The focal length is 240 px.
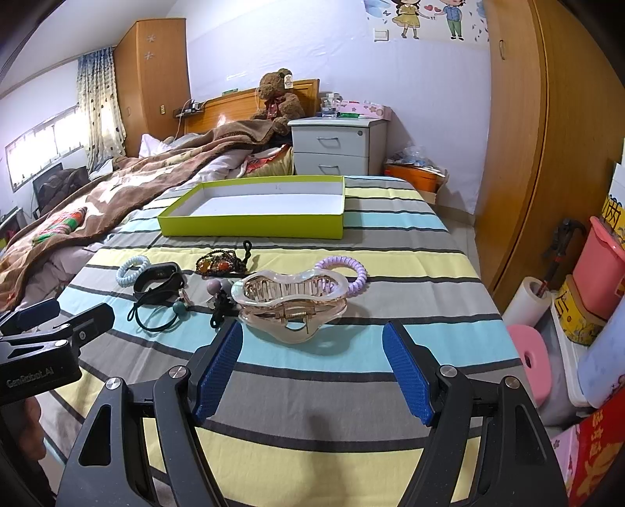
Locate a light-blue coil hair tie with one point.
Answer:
(132, 268)

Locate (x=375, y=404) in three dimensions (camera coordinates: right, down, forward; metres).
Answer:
(0.043, 0.094, 0.134)

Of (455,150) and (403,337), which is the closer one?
(403,337)

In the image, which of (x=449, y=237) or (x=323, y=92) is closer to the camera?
(x=449, y=237)

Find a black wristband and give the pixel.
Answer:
(158, 279)

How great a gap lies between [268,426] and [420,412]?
104mm

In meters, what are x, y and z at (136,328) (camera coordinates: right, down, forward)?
(-0.174, 0.067, 0.188)

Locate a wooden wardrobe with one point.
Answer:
(547, 148)

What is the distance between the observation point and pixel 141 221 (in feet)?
1.294

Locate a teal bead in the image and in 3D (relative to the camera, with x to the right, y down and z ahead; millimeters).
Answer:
(179, 307), at (-123, 43, 199)

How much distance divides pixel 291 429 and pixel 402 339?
93 mm

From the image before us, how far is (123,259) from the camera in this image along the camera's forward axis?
28.8 cm

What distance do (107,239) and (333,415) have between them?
2.337ft

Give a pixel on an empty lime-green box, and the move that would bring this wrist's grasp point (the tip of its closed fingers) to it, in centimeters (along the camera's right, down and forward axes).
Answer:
[250, 226], offset (-7.8, -8.2, 16.7)

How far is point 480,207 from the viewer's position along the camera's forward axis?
1097mm

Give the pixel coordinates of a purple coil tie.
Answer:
(349,273)

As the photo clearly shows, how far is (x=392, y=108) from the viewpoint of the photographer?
116.0cm

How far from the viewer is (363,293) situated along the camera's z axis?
0.718 ft

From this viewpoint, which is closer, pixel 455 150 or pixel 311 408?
pixel 311 408

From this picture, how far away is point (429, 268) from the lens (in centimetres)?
23.8

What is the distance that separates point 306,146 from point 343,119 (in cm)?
23.0

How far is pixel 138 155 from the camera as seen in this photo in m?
1.819

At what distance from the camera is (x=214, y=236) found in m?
0.316
